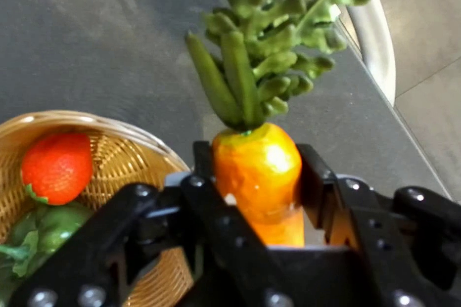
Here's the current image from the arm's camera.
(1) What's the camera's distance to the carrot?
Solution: Maybe 5.5 inches.
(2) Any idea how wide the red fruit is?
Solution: 1.6 inches, roughly.
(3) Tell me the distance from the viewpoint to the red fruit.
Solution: Estimated at 8.5 inches.
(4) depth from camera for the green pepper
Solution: The depth is 8.8 inches.
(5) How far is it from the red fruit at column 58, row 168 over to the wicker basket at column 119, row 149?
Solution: I get 1.6 inches.
